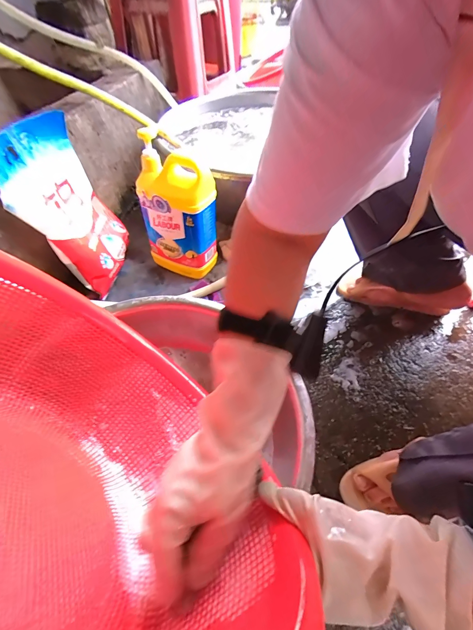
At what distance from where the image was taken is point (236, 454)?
239mm

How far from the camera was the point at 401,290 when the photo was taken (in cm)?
57.3

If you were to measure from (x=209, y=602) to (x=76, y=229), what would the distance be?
24.46 inches

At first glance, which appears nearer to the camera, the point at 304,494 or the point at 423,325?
the point at 304,494

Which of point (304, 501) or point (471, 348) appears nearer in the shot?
point (304, 501)

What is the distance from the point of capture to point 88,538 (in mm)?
275

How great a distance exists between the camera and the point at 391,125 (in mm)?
180

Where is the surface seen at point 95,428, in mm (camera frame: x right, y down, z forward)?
(-200, 161, 403)

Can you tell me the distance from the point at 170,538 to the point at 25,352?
292 mm

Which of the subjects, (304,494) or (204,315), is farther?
(204,315)

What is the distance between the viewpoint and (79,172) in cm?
64.9

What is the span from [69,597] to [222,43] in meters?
1.654

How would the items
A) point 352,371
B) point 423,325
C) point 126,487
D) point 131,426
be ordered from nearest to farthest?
point 126,487 < point 131,426 < point 352,371 < point 423,325

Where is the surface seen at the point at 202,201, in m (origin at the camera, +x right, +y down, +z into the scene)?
(-0.064, -0.214, 0.534)

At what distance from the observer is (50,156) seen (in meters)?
0.558

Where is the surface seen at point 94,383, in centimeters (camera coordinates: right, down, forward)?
(-20.7, 10.1, 41.5)

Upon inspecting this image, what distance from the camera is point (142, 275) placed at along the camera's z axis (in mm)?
668

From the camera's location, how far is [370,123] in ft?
0.586

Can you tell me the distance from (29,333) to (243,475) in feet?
1.044

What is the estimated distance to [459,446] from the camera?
0.288 metres

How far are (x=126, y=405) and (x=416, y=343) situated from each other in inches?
21.08

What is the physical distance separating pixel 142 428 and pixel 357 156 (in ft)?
1.351

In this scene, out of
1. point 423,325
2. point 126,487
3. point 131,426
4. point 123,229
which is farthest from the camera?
point 123,229
